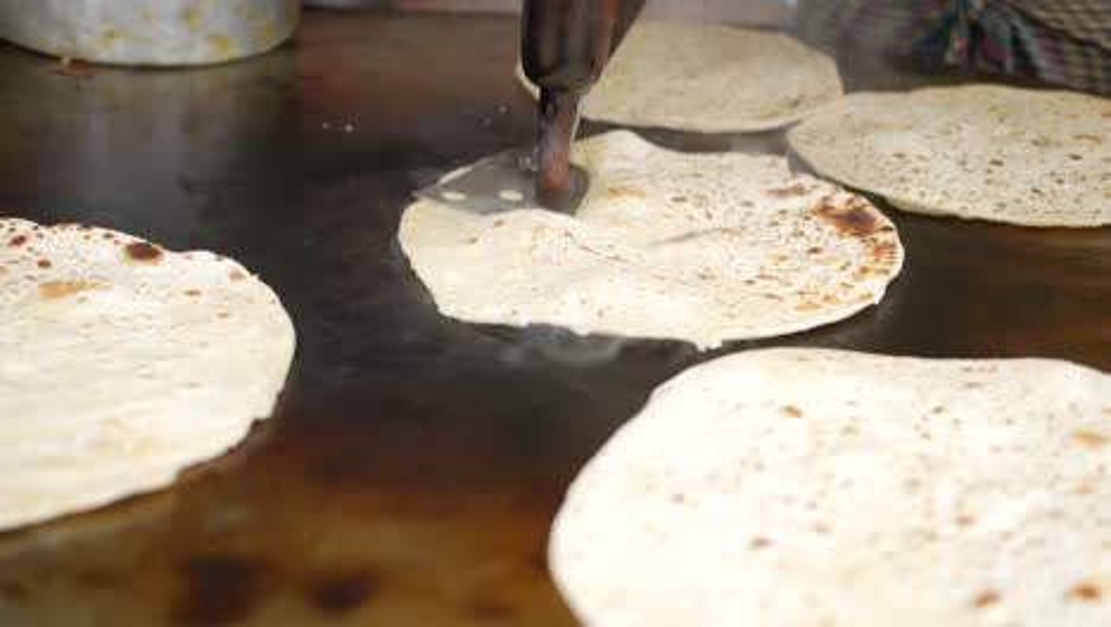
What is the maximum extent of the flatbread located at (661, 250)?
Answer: I make the flatbread located at (661, 250) about 20.0 centimetres.
